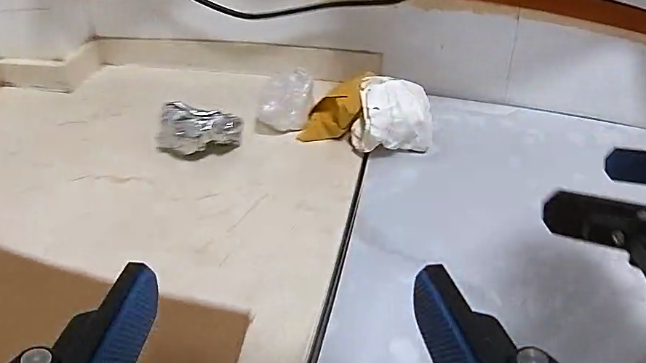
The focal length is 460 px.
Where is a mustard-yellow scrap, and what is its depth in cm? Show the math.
Location: (337, 118)
Edges: (316, 140), (360, 76)
Span in pixels = √((360 - 316)² + (140 - 76)²) = 78 px
Actual span ≈ 7.3 cm
Depth = focal length × actual span / span in pixels = 460 × 7.3 / 78 = 43.1 cm
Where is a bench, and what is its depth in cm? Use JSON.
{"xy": [126, 185], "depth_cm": 39.7}
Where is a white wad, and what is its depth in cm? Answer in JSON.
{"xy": [393, 124], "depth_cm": 39.1}
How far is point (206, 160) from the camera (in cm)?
42.2
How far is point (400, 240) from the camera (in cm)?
33.7
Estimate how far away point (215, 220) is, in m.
0.359
